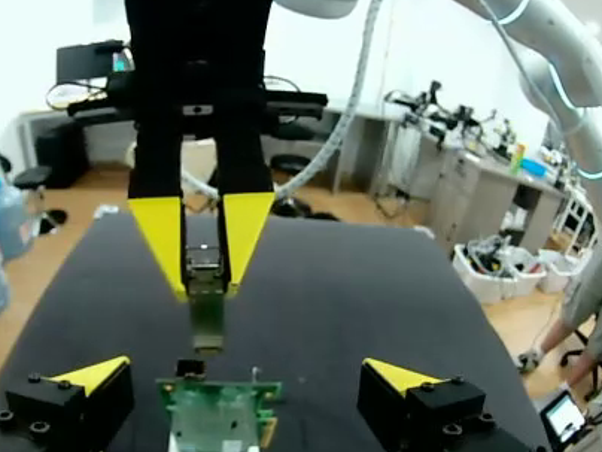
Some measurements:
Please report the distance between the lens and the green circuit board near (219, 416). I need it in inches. Looks like 6 in.
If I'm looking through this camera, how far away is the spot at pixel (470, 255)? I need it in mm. 1683 mm from the camera.
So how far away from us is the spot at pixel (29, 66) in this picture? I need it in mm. Roughly 1588 mm from the viewpoint.
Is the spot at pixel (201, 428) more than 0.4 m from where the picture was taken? Nope
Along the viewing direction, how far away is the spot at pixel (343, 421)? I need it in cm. Roughly 27 cm.
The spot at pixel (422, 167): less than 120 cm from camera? Nope
